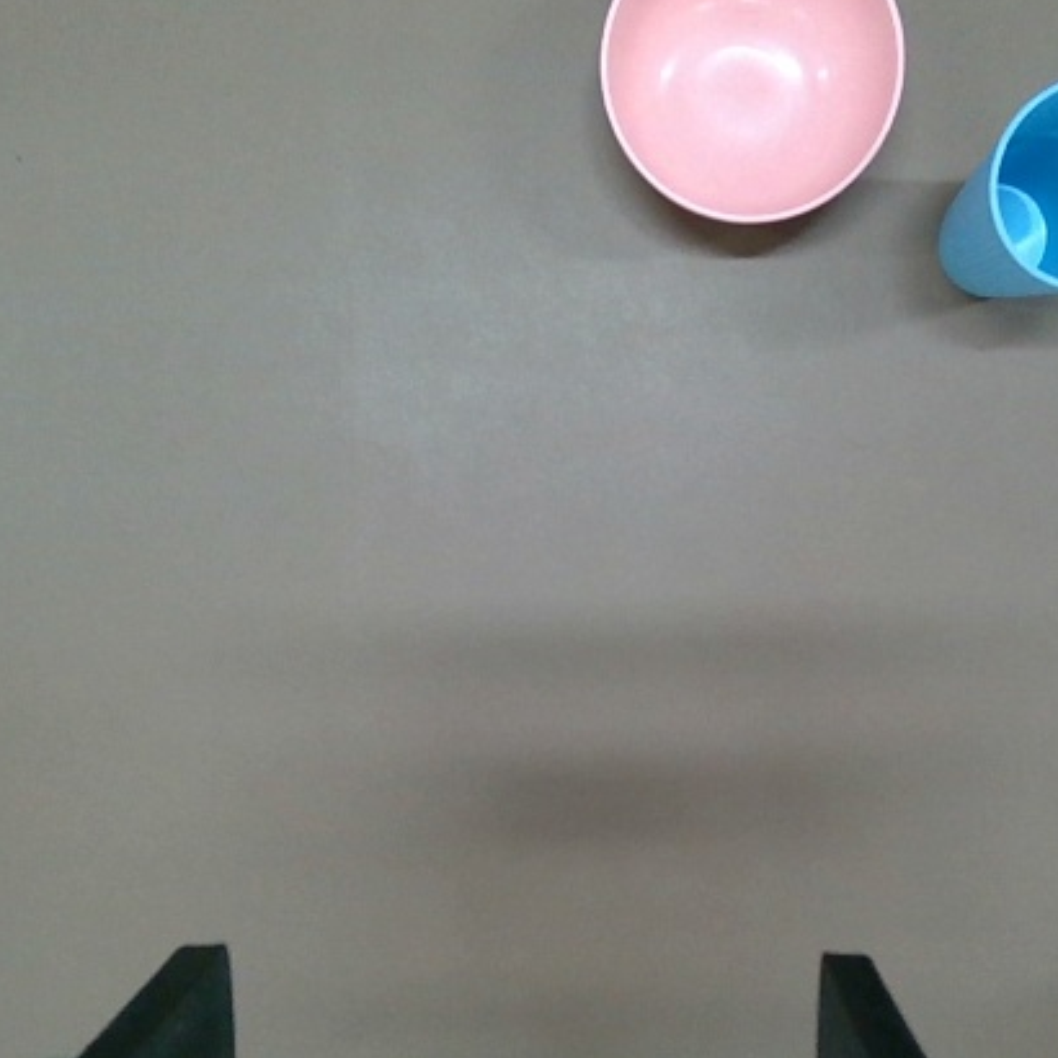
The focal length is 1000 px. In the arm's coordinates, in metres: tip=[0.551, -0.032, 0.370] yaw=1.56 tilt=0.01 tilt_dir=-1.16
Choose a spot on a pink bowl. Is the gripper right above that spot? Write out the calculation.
Pink bowl: at (752, 96)
Spot straight below the gripper: (580, 639)
Error right in the picture ≈ 0.086 m
Error up in the picture ≈ 0.266 m
Picture right, in the arm's axes = (cos(yaw), sin(yaw)) = (cos(1.56), sin(1.56)) = (0.011, 1.000)
Picture up, in the arm's axes = (-sin(yaw), cos(yaw)) = (-1.000, 0.011)
Move = error right · picture right + error up · picture up = 0.086 · (0.011, 1.000) + 0.266 · (-1.000, 0.011) = (-0.265, 0.089) m
New position = tip + move = (0.551, -0.032) + (-0.265, 0.089) = (0.286, 0.057) m
Distance to move = √((-0.265)² + 0.089²) = 0.280 m
Lined up (within 0.02 m)? 0.280 ≥ 0.02, so no
